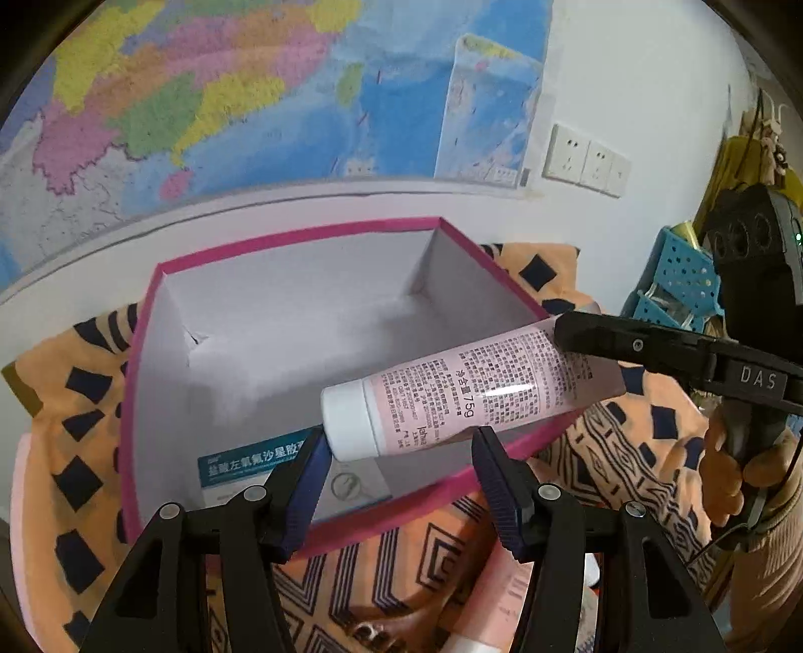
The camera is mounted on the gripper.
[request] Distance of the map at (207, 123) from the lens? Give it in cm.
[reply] Roughly 17.7cm.
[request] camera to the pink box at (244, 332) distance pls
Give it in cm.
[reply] Roughly 30.2cm.
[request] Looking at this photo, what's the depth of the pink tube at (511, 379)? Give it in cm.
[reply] Roughly 12.1cm.
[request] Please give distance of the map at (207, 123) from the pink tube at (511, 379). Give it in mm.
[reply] Roughly 312mm.
